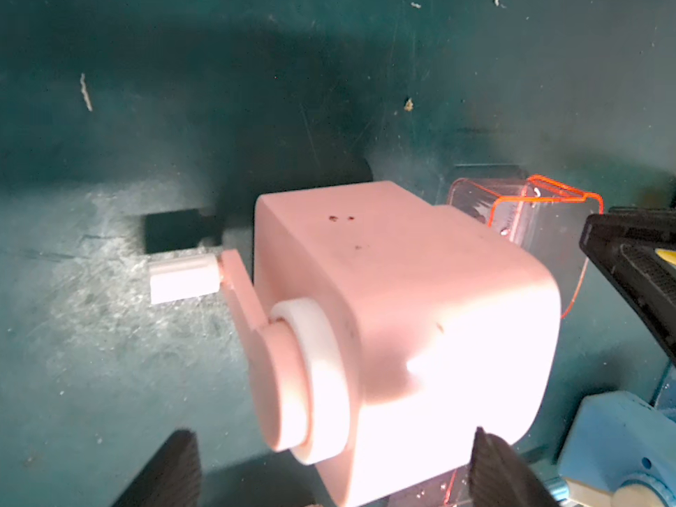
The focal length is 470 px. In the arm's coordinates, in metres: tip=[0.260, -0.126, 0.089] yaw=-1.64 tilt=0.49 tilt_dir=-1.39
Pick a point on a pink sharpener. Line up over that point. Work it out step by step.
Pink sharpener: pixel (398, 340)
Going straight down, the gripper lands at: (323, 440)
Gap right in the picture ≈ 0.017 m
Gap up in the picture ≈ 0.021 m
Picture right, in the arm's axes = (cos(yaw), sin(yaw)) = (cos(-1.64), sin(-1.64)) = (-0.069, -0.998)
Picture up, in the arm's axes = (-sin(yaw), cos(yaw)) = (0.998, -0.069)
Move = gap right · picture right + gap up · picture up = 0.017 · (-0.069, -0.998) + 0.021 · (0.998, -0.069) = (0.020, -0.018) m
New position = tip + move = (0.260, -0.126) + (0.020, -0.018) = (0.280, -0.144) m
Distance to move = √(0.020² + (-0.018)²) = 0.027 m
Lined up already (within 0.02 m)? 0.027 ≥ 0.02, so no
